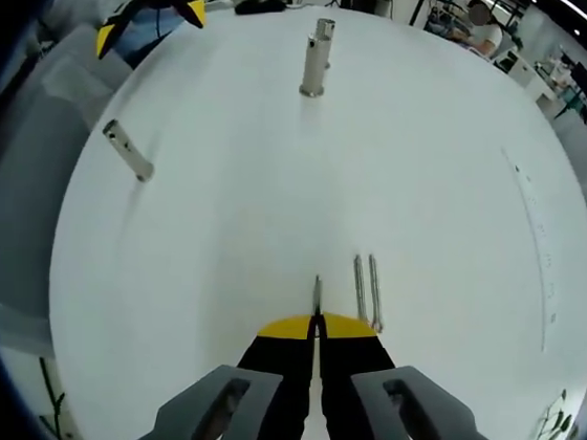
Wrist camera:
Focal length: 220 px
How far away from the viewer does the thin cotter pin @ (317, 292) sit? Estimated at 136 mm.
What's the depth of the point at (375, 302) in this frame? Roughly 133 mm.
How distant is the thin cotter pin @ (317, 292) from the point at (248, 326)? Straight line: 49 mm.
is the point at (372, 233) closer than 250 mm to the camera yes
